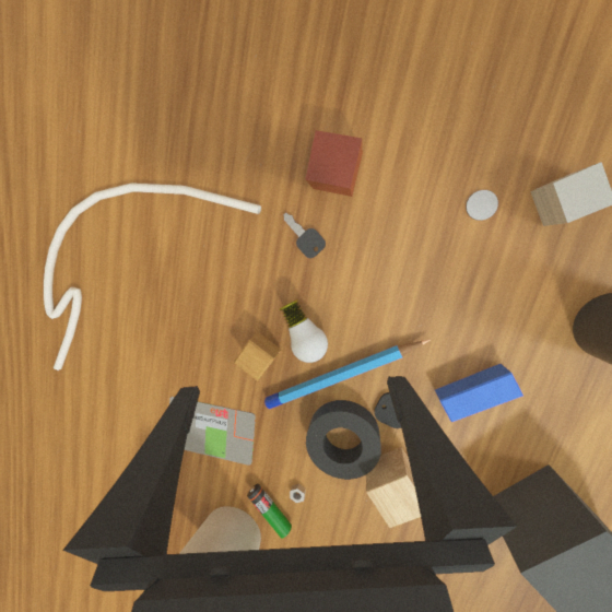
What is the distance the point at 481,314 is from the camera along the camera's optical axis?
0.220 meters

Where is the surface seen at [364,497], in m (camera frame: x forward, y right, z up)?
(0.265, 0.052, -0.170)

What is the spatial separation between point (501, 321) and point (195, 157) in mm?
267

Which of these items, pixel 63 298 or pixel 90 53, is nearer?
pixel 90 53

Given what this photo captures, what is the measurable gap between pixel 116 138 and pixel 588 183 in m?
0.338

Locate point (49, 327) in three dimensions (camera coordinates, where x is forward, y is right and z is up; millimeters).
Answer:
(298, -256, -21)

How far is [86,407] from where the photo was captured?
0.307 metres

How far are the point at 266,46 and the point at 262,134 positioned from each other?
59 mm

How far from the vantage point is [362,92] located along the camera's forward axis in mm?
209

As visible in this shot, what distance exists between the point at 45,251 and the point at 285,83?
266 mm

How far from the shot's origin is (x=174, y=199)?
0.249 m

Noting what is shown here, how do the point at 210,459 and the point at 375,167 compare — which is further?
the point at 210,459

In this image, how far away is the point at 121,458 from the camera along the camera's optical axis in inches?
12.22

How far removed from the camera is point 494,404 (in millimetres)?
211

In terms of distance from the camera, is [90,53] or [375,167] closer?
[375,167]

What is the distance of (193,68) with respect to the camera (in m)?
0.227

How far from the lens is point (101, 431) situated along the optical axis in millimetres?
309
